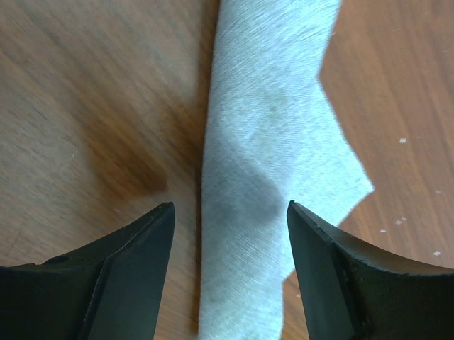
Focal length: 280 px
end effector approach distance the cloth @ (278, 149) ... 2.2 cm
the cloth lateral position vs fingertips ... right: 2.5 cm
